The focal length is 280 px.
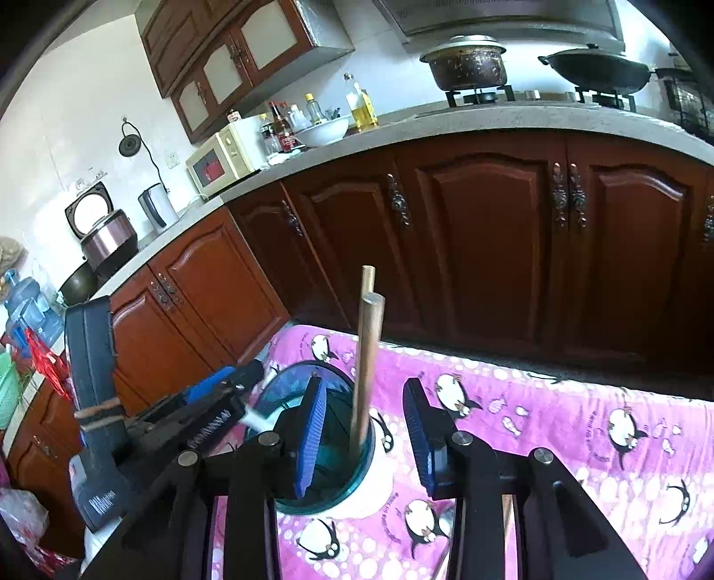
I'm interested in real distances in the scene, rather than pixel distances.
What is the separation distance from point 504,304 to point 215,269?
1073 millimetres

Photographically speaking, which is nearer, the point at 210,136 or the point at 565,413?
the point at 565,413

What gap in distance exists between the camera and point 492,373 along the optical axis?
254mm

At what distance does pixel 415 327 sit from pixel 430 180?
535 millimetres

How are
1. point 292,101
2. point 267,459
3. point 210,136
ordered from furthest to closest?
point 210,136 > point 292,101 > point 267,459

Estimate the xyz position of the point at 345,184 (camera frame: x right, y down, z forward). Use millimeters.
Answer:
(-40, -364, 696)

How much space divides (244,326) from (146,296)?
1.612 feet

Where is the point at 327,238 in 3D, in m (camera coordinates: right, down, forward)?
(-0.107, -0.260, 0.880)

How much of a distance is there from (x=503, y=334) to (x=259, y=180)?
947 millimetres

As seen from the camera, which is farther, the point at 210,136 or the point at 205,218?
the point at 210,136

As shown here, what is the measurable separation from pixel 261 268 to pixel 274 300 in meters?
0.180

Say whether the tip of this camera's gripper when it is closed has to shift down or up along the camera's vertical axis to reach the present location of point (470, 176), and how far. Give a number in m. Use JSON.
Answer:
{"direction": "up", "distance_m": 0.348}

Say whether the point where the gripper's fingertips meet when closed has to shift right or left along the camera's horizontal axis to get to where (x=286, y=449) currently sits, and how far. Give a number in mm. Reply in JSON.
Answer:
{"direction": "left", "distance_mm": 24}

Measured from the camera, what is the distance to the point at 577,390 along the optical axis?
197 mm

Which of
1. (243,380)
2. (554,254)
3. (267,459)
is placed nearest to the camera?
(267,459)

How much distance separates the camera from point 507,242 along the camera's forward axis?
577mm

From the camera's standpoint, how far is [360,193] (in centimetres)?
69.4

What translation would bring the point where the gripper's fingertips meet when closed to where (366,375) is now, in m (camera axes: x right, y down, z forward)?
(0.002, -0.008, 0.005)

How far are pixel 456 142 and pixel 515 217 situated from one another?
21.4cm

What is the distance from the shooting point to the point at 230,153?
1.018m

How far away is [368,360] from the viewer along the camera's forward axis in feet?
0.418

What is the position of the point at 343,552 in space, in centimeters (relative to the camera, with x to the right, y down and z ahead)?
(-1.7, 23.9, 20.4)

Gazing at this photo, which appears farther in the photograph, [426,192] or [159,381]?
[159,381]

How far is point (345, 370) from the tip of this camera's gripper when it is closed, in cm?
22.4

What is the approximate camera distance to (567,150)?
13.70 inches

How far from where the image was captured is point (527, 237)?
53.7 centimetres

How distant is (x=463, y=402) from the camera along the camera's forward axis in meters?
0.258
